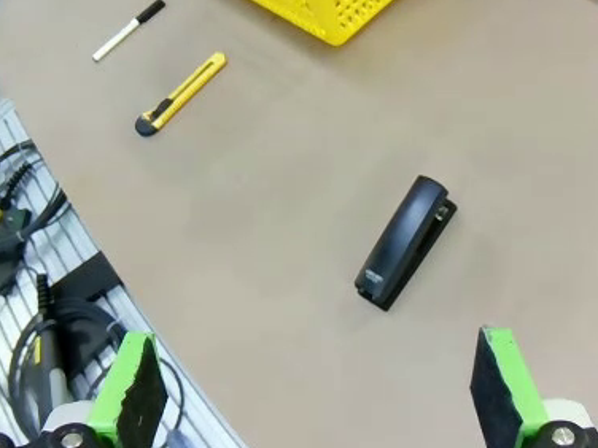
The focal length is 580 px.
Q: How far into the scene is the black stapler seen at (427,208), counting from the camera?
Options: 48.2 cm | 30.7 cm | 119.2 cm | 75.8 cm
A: 48.2 cm
